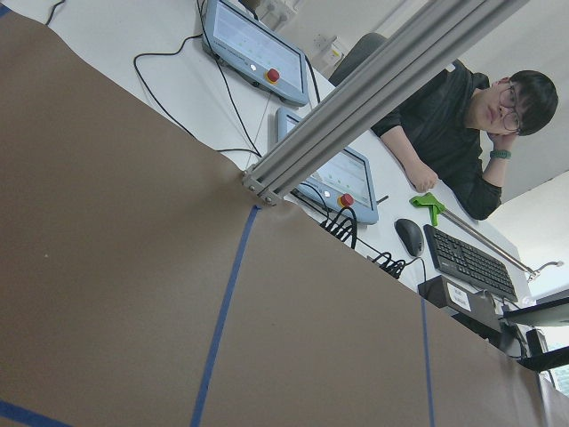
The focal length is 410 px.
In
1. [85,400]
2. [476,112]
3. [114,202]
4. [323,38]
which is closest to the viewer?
[85,400]

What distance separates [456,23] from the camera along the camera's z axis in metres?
0.42

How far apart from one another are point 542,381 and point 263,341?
2.560 feet

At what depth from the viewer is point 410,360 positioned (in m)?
0.68

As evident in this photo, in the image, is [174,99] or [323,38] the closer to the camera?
[174,99]

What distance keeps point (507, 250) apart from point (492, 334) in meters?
0.57

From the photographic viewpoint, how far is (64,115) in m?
0.50

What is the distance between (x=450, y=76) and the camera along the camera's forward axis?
1.29m

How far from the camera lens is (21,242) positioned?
40.3 cm

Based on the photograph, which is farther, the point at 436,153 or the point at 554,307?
the point at 436,153

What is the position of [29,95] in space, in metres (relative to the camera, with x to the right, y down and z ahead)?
(-0.301, -0.141, 0.486)

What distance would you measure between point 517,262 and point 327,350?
119.7 centimetres

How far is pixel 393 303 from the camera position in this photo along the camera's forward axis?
73.0 cm

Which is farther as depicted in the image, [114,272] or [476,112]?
[476,112]

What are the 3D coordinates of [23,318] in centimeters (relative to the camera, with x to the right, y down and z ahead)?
(-23.7, 9.4, 37.3)

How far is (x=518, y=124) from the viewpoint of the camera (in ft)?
4.24

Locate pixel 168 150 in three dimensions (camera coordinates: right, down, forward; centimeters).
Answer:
(-16.3, -9.1, 57.9)

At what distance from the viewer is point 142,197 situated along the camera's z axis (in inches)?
20.26

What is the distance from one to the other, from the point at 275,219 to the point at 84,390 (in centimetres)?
35.2

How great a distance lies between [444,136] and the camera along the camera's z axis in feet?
4.68

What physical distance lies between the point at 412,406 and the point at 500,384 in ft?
0.98

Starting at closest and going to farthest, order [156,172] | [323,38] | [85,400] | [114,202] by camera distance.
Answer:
[85,400] → [114,202] → [156,172] → [323,38]

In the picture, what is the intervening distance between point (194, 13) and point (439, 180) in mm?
977
